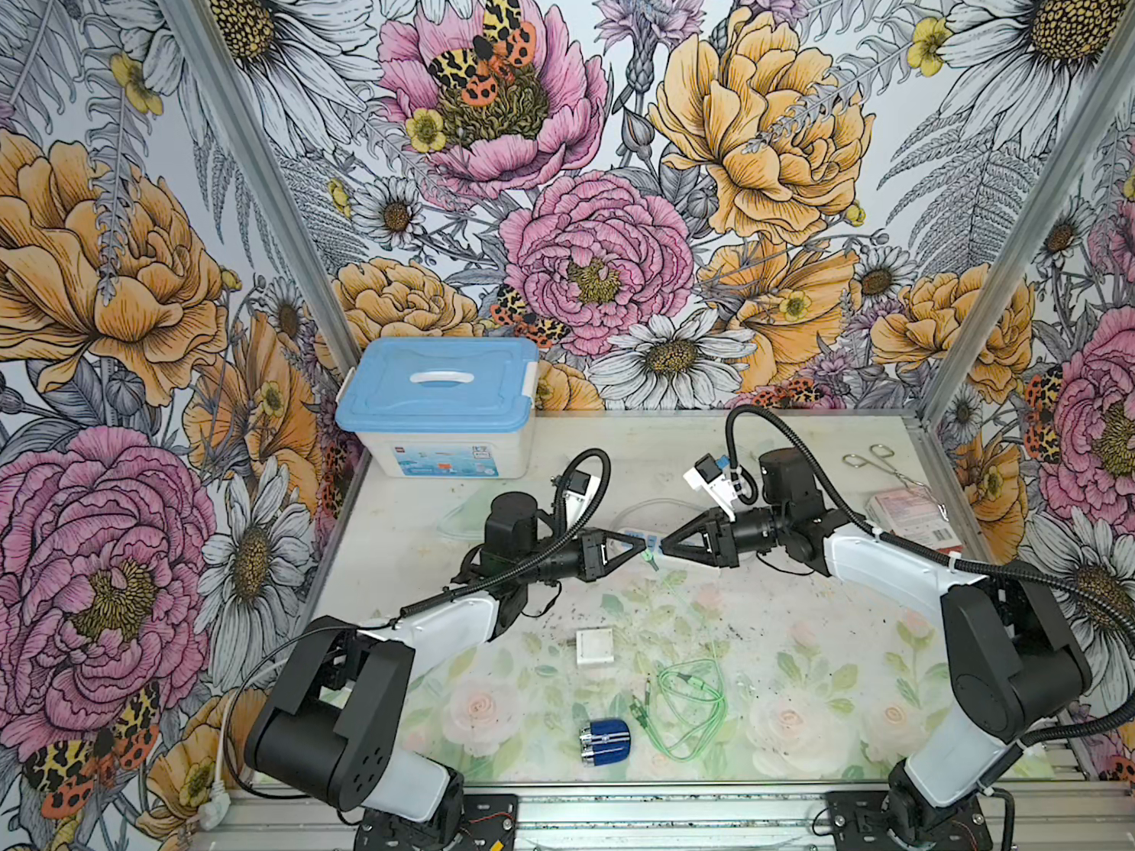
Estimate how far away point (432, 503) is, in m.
1.099
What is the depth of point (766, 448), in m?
1.185
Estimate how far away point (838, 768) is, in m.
0.804
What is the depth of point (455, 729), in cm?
83.5
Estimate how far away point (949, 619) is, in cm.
49.5
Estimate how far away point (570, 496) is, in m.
0.782
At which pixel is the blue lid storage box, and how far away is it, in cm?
(421, 428), 99.1 cm
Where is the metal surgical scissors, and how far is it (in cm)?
(878, 452), 117.5 cm
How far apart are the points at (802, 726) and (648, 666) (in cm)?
23.9
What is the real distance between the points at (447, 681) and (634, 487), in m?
0.470
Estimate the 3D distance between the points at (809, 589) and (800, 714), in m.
0.214
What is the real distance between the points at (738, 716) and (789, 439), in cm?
45.1
